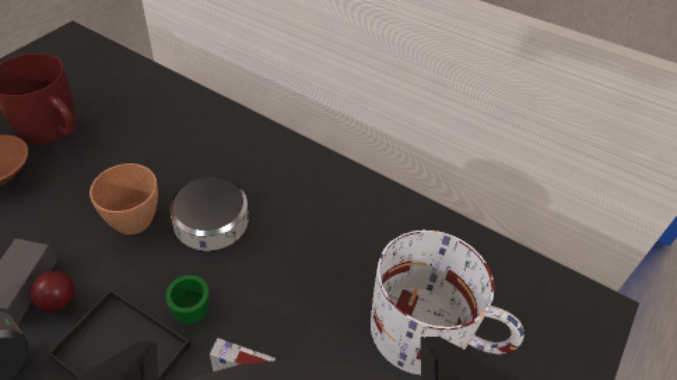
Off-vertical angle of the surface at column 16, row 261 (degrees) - 90 deg
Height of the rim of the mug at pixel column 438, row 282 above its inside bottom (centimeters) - 8.9 cm
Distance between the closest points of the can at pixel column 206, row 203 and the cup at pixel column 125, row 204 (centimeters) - 1.5 cm
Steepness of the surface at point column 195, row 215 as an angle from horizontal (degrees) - 0 deg
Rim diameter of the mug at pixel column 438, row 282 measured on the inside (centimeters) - 9.5 cm
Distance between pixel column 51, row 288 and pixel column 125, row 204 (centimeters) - 14.2 cm
